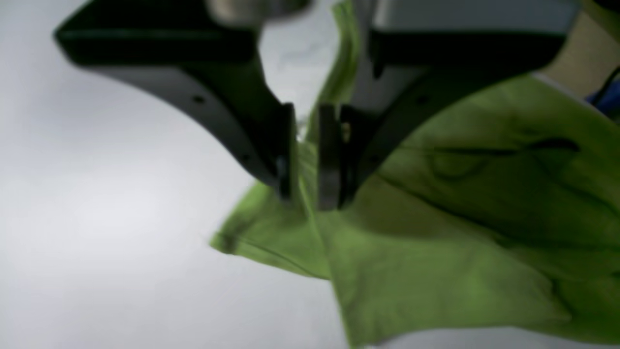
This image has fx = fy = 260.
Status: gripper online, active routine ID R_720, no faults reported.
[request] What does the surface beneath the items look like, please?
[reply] Plain, pale grey-white surface
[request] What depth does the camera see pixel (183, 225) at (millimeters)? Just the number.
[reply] 184
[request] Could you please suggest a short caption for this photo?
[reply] Gripper over crumpled green fabric
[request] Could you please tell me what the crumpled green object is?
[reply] A piece of cloth or a garment
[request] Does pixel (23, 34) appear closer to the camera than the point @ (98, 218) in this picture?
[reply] no
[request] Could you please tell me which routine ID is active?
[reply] R_720
